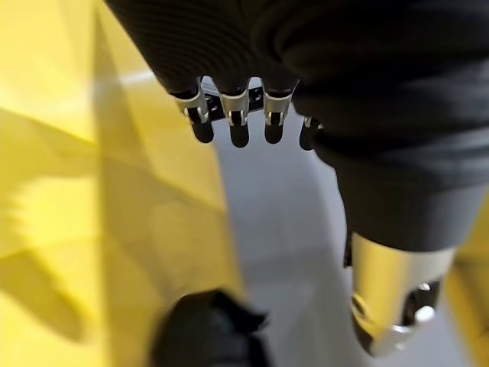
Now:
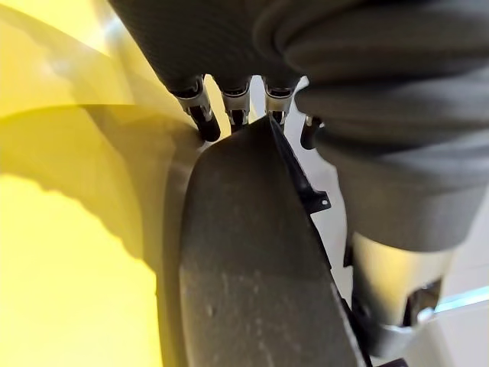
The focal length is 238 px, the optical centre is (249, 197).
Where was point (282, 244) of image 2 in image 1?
out of view
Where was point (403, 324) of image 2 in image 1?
on the gripper
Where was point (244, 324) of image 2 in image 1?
out of view
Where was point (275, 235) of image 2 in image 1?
out of view
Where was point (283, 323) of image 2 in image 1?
out of view
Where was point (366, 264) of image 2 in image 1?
on the gripper
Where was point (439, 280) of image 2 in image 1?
on the gripper
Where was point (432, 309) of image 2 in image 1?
on the gripper
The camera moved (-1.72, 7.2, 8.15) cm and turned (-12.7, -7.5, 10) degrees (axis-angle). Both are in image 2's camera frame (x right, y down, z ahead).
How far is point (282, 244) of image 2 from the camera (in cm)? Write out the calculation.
In image 1: out of view, so can't triangulate
Depth ≈ 8.0 cm
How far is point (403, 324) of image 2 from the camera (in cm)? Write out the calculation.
In image 1: it moves with the camera, so can't triangulate
Depth ≈ 7.4 cm
